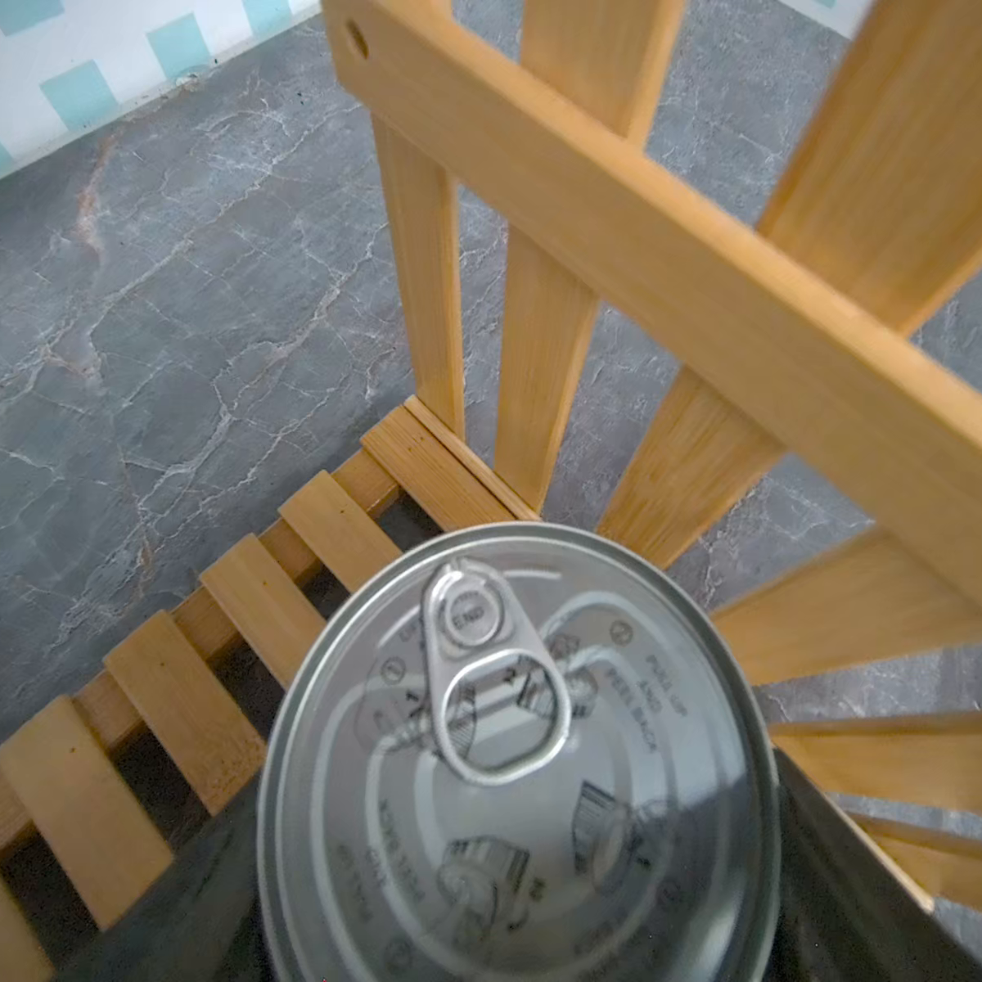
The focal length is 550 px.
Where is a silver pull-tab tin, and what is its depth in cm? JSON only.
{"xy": [479, 632], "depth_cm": 8.7}
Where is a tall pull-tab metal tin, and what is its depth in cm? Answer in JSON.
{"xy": [518, 792], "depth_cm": 8.0}
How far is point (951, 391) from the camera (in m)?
0.061
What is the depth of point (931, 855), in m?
0.137
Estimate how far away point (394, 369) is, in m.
0.229
